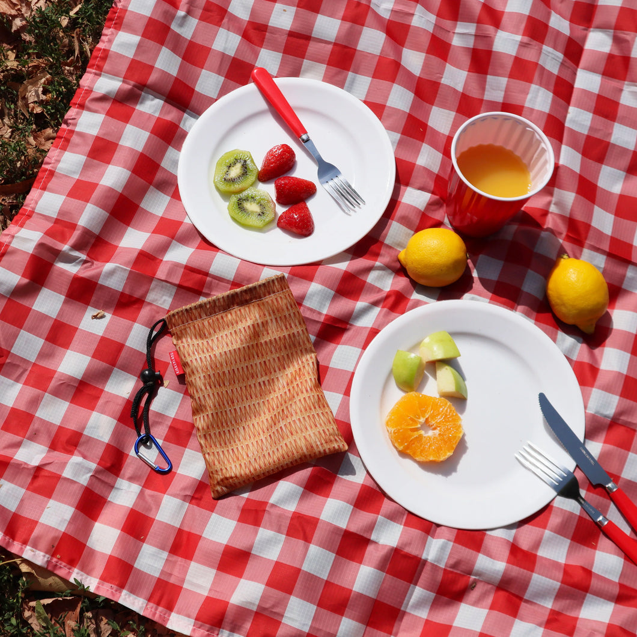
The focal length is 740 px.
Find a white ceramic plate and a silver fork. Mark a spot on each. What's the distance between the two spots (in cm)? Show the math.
White ceramic plate: pixel (485, 415), depth ≈ 71.9 cm
Silver fork: pixel (300, 131), depth ≈ 75.3 cm
Difference in the image plane ≈ 33.7 cm
Depth difference = 75.3 - 71.9 = 3.4 cm
Distance = √(difference in the image plane² + depth difference²) = √(33.7² + 3.4²) = 33.9 cm
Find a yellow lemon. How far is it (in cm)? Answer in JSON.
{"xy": [577, 292], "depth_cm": 70.4}
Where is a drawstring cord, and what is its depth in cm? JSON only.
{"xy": [148, 393], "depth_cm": 72.8}
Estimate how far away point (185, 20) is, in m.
0.78
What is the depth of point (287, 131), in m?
0.77
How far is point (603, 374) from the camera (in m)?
0.73
